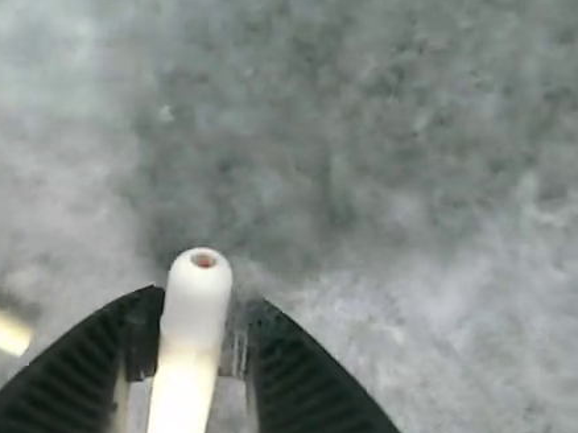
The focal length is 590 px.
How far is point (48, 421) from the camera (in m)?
0.089
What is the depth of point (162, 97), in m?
0.114
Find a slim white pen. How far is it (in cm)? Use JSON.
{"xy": [184, 400], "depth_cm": 11.9}
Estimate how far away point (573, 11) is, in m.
0.107
